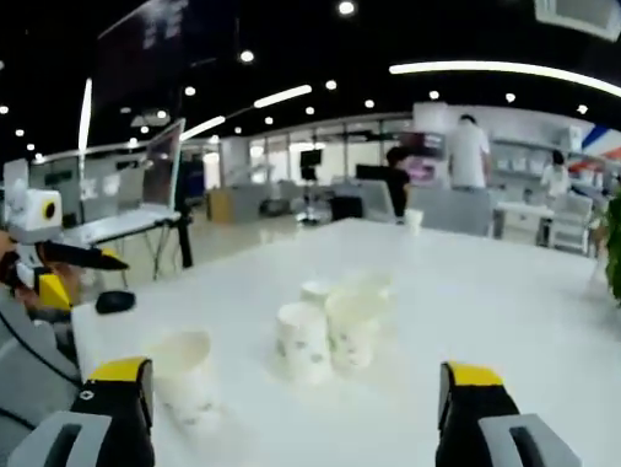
point x=307, y=214 depth: 5.58 metres
point x=401, y=171 camera range: 2.35 metres
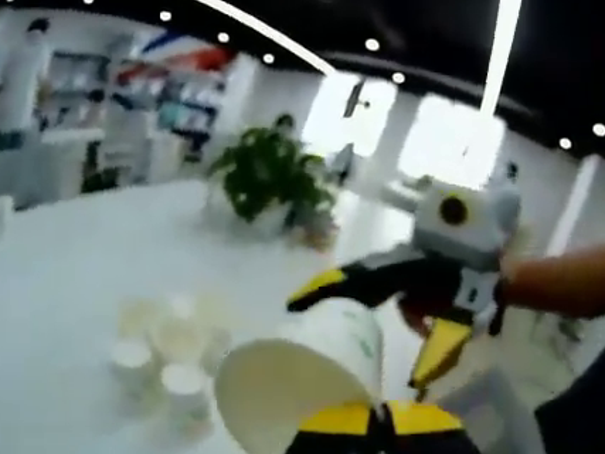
point x=418, y=159 depth: 4.94 metres
point x=303, y=129 camera range: 5.89 metres
